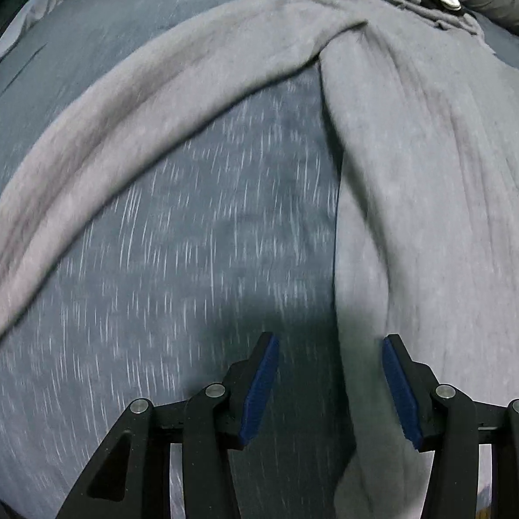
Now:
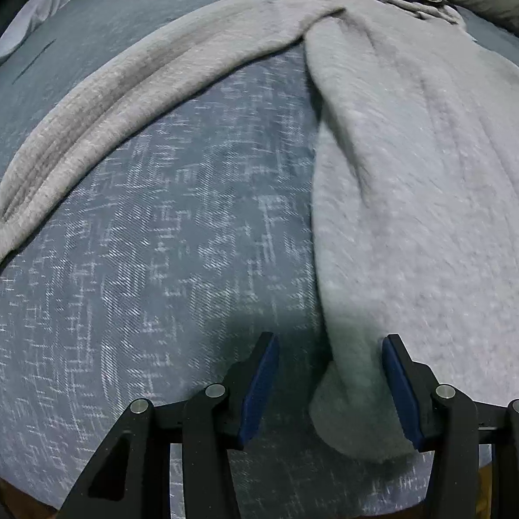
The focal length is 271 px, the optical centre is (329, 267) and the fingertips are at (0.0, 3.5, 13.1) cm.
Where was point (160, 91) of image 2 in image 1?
[149, 130]
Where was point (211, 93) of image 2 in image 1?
[211, 135]
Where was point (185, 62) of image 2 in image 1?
[178, 90]
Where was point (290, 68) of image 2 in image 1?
[304, 99]
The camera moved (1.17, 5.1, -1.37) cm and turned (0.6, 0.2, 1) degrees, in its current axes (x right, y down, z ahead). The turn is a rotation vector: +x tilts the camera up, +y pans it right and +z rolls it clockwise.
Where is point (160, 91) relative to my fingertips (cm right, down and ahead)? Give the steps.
Same point in image 1: (149, 130)
Lens distortion: too large to triangulate
Depth: about 14.5 cm
Right of the camera: about -13.1 cm
Down from the camera: about -13.7 cm
Offset = (right, down, depth) - fingertips = (-13.1, -13.7, 14.5) - (0.0, 3.5, 13.1) = (-13.1, -17.2, 1.4) cm
Between the fingers? no
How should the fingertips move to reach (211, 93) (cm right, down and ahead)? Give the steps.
Same point in image 1: (211, 135)
Lens distortion: too large to triangulate
Depth: about 16.3 cm
Right of the camera: about -9.1 cm
Down from the camera: about -13.5 cm
Offset = (right, down, depth) - fingertips = (-9.1, -13.5, 16.3) - (0.0, 3.5, 13.1) = (-9.1, -17.0, 3.2) cm
Between the fingers? no
